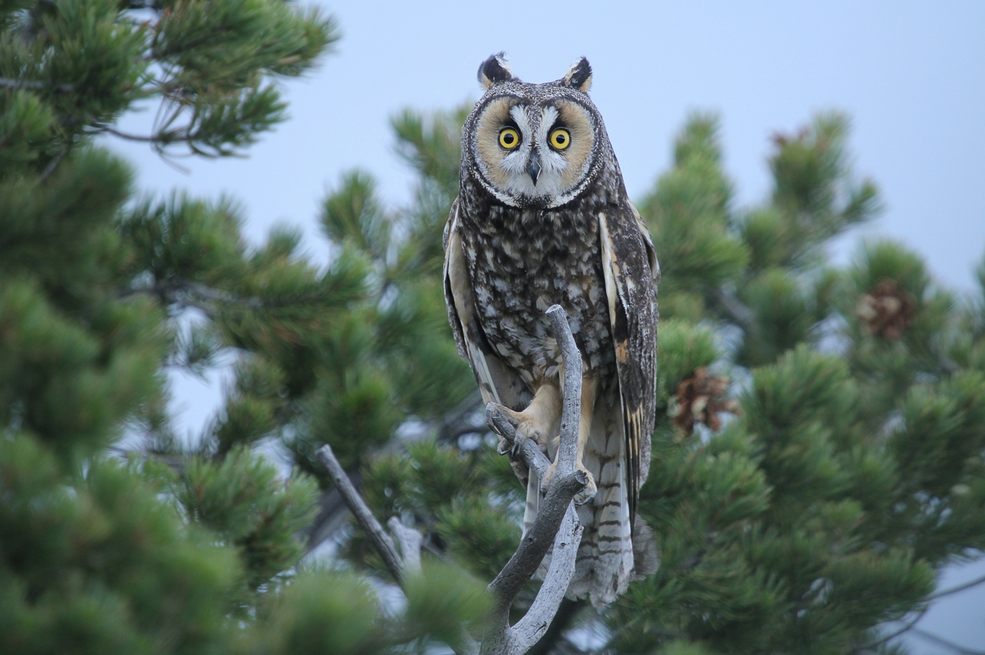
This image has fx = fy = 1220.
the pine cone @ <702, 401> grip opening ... 4.9 centimetres
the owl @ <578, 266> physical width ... 14.0 centimetres
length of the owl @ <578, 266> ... 37.0 centimetres
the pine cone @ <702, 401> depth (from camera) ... 85.4 centimetres
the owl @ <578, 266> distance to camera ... 80.1 centimetres
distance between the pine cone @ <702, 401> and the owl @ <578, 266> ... 14.0 centimetres
